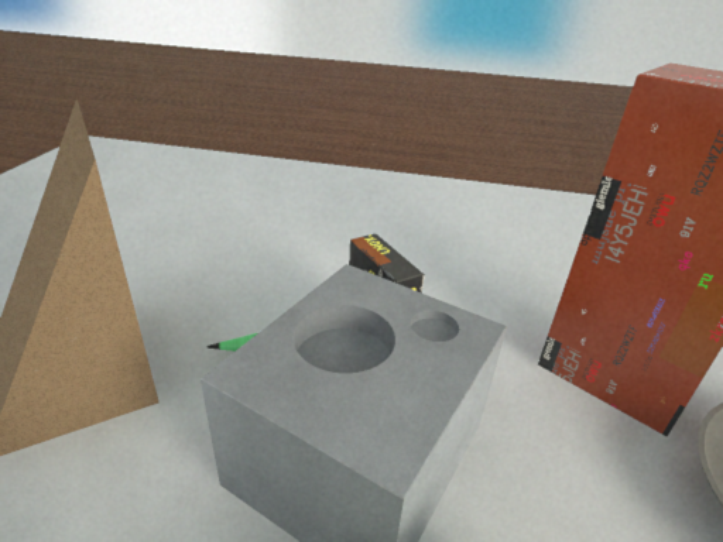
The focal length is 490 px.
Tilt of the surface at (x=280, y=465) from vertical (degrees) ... 0
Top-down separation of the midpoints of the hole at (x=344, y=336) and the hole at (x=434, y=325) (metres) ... 0.047
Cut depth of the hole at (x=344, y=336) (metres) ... 0.016
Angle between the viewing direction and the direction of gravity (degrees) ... 57
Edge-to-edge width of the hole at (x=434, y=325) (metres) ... 0.025
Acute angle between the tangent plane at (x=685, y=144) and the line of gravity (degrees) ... 0
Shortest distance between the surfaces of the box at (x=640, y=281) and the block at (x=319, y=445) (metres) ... 0.075
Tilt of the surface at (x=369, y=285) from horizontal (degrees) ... 0
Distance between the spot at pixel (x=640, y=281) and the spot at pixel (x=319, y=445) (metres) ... 0.200
